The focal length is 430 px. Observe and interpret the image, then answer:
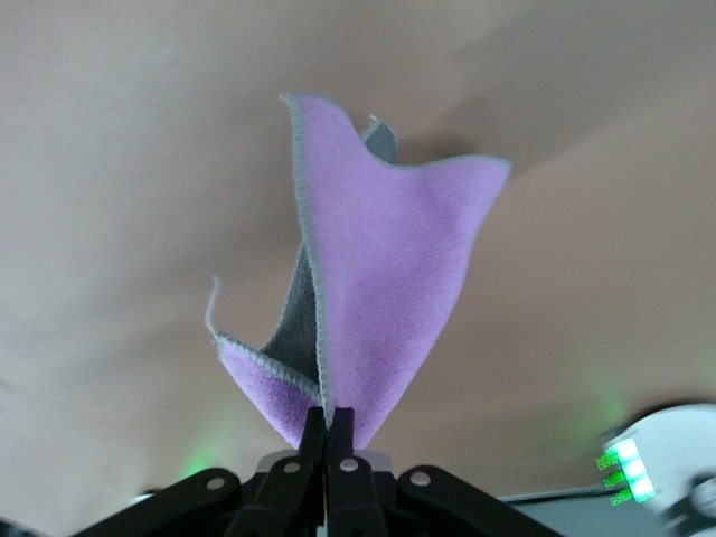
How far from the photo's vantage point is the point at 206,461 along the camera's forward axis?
843 mm

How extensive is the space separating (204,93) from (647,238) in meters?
0.428

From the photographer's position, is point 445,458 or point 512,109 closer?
point 512,109

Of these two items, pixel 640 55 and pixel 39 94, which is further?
pixel 39 94

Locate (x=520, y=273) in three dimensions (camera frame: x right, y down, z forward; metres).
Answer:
(0.167, 0.003, 0.451)

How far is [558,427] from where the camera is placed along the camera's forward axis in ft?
2.031

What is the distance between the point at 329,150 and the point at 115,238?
15.30 inches

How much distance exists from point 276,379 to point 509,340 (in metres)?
0.403

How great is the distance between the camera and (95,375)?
2.192 ft

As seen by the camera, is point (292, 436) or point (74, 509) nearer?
point (292, 436)

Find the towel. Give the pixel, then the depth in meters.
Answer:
(382, 281), 0.184 meters

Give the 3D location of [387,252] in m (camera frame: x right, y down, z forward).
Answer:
(0.012, -0.008, 0.193)

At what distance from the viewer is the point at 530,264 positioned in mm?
443

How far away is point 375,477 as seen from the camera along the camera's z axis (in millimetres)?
118

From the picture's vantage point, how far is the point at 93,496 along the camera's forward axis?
41.48 inches

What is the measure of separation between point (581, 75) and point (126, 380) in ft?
2.328

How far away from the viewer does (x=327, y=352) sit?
0.513ft

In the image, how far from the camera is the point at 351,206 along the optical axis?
0.189m
